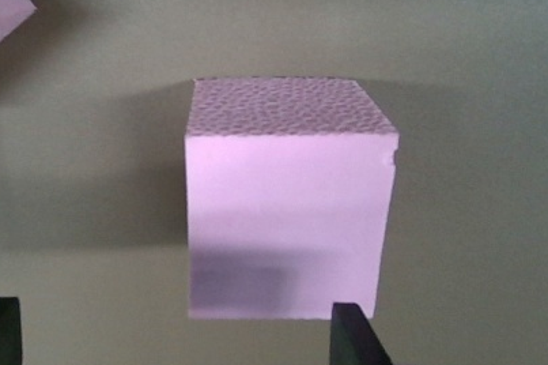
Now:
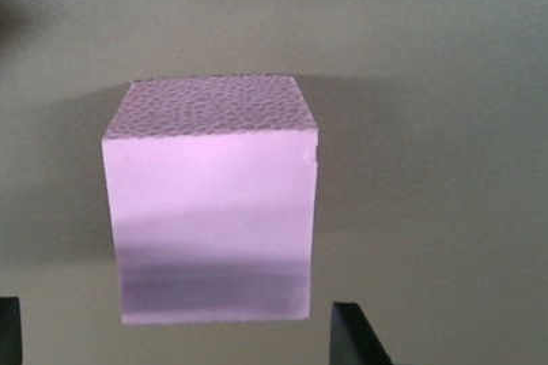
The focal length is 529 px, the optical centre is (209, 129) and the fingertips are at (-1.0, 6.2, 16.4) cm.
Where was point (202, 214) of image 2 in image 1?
[278, 212]
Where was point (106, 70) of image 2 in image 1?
[170, 67]
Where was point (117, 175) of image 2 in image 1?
[198, 171]
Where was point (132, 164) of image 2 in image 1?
[214, 161]
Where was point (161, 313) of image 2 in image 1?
[227, 309]
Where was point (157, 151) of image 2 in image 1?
[239, 150]
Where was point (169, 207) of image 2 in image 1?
[246, 205]
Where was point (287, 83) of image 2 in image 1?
[352, 87]
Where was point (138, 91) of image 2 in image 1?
[205, 90]
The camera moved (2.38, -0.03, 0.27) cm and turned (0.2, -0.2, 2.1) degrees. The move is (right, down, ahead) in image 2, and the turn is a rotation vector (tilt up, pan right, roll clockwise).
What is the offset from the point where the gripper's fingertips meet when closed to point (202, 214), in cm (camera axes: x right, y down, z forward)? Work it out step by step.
Same point in image 1: (278, 212)
Lens distortion: small
With the camera's turn undone = (278, 212) rotated by (-0.2, 0.2, -2.1) degrees = (283, 211)
Disparity in x = 283 - 202 = 81 px
Pixels from centre = 283 - 209 = 74 px
Depth = (focal length · move right - pixels from centre · move ahead) / disparity = (529 · 2.38 - 74 · 0.27) / 81 = (1259.02 - 19.98) / 81 = 1239.04 / 81 = 15.3 cm
Right of the camera = (x - centre x) · depth / focal length = (202 - 209) · 15.3 / 529 = -0.2 cm
Down from the camera = (y - centre y) · depth / focal length = (214 - 129) · 15.3 / 529 = 2.5 cm
From the fingertips = (right, down, depth) - fingertips = (-0.2, 2.5, 15.3) - (-1.0, 6.2, 16.4) = (0.8, -3.7, -1.1) cm
Would closing now pinch that exact spot? no
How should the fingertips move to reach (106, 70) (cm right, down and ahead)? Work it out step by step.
Same point in image 1: (170, 67)
Lens distortion: small
With the camera's turn undone = (170, 67) rotated by (-0.2, 0.2, -2.1) degrees = (170, 70)
Disparity in x = 170 - 106 = 64 px
Pixels from centre = 170 - 209 = -39 px
Depth = (focal length · move right - pixels from centre · move ahead) / disparity = (529 · 2.38 - (-39) · 0.27) / 64 = (1259.02 - (-10.53)) / 64 = 1269.55 / 64 = 19.8 cm
Right of the camera = (x - centre x) · depth / focal length = (106 - 209) · 19.8 / 529 = -3.9 cm
Down from the camera = (y - centre y) · depth / focal length = (70 - 129) · 19.8 / 529 = -2.2 cm
From the fingertips = (right, down, depth) - fingertips = (-3.9, -2.2, 19.8) - (-1.0, 6.2, 16.4) = (-2.9, -8.4, 3.4) cm
Would closing now pinch that exact spot? no
